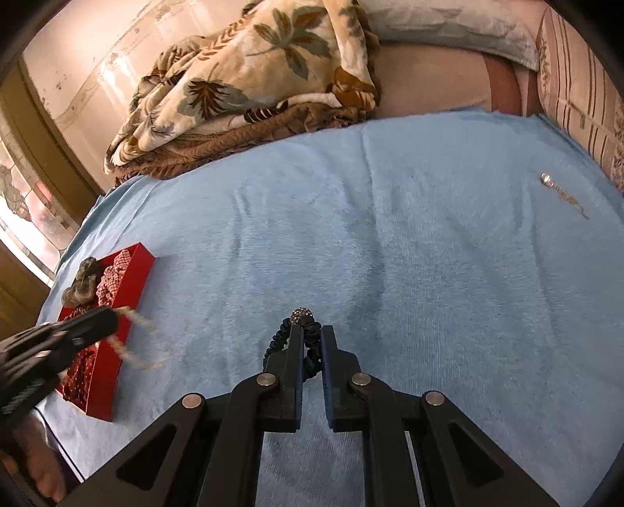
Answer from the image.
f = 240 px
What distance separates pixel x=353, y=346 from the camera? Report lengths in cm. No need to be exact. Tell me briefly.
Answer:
In this image, the depth of pixel x=353, y=346 is roughly 16 cm.
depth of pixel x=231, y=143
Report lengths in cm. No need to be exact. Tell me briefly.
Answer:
From where the picture was taken, pixel x=231, y=143 is about 41 cm away.
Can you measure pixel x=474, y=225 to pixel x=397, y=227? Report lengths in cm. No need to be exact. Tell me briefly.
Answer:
Measured in 3D, the distance from pixel x=474, y=225 to pixel x=397, y=227 is 7 cm.
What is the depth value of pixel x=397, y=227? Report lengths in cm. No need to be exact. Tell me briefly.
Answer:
In this image, the depth of pixel x=397, y=227 is roughly 20 cm.
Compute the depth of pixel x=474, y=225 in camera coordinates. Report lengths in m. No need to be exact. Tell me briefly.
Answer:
In this image, the depth of pixel x=474, y=225 is roughly 0.18 m.
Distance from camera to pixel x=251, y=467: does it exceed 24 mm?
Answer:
yep
